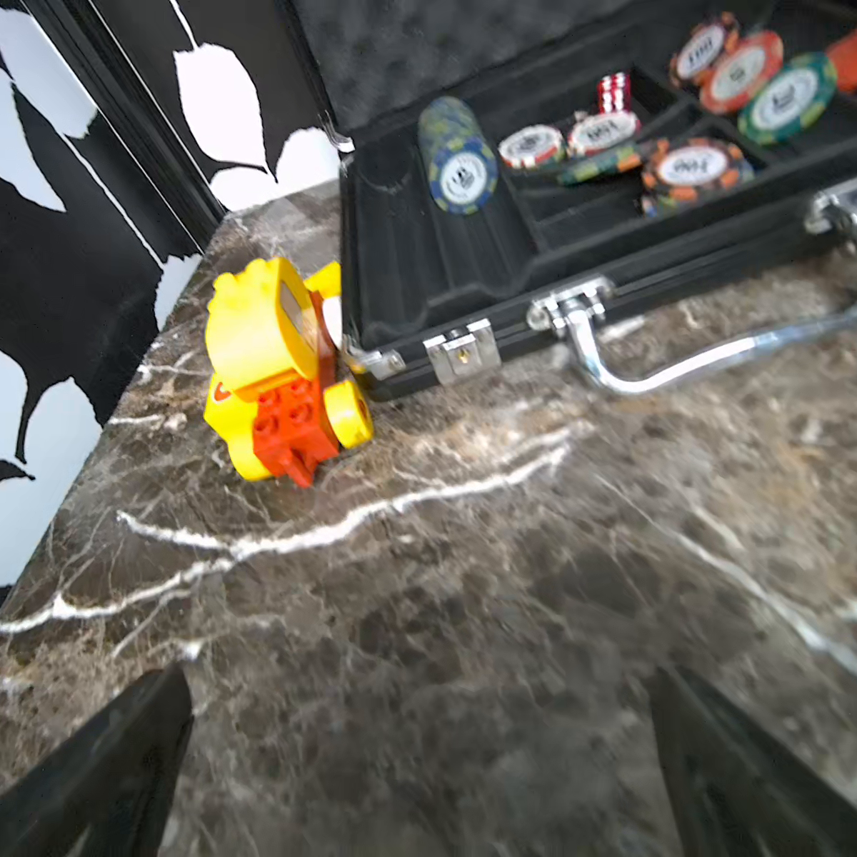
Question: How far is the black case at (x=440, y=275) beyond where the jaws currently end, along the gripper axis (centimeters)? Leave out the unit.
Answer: 19.0

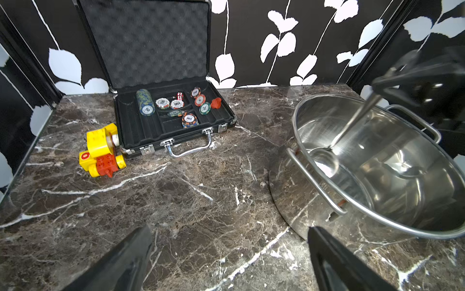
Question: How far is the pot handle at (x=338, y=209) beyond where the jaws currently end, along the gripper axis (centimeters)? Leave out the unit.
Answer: 8.7

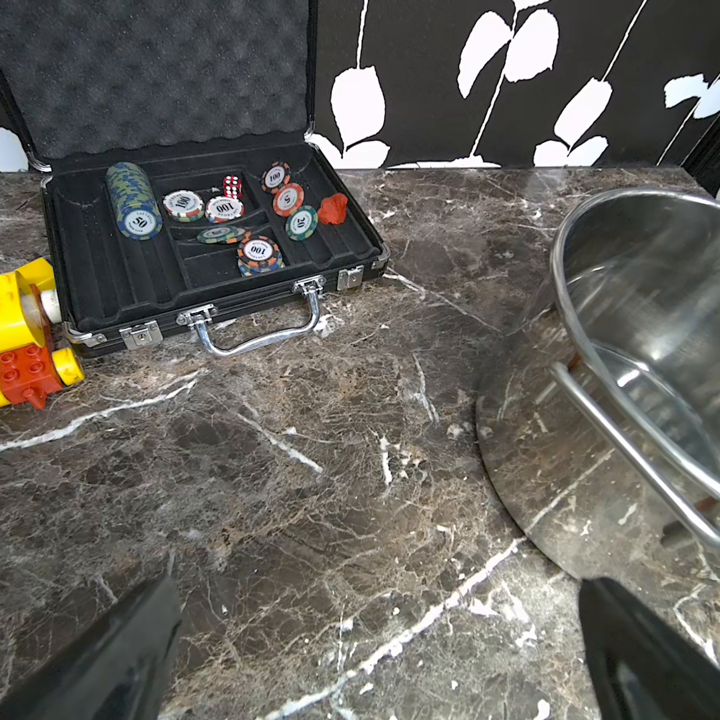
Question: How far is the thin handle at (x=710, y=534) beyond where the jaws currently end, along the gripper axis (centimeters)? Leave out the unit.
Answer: 7.5

